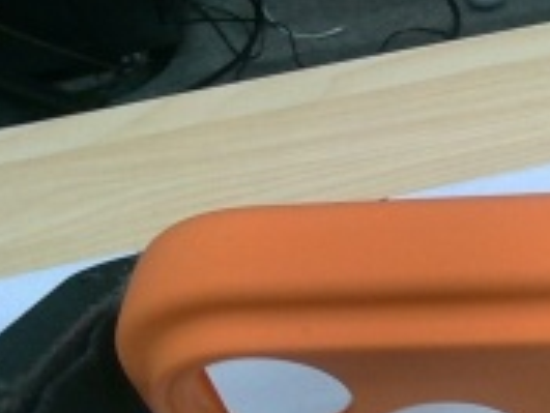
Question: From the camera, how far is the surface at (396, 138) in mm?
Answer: Somewhere near 299mm.

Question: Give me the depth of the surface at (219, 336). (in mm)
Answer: It's about 63mm away.

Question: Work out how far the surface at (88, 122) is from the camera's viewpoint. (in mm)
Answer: The camera is 335mm from the surface at (88, 122).

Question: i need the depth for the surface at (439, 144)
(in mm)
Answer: It's roughly 292mm from the lens.

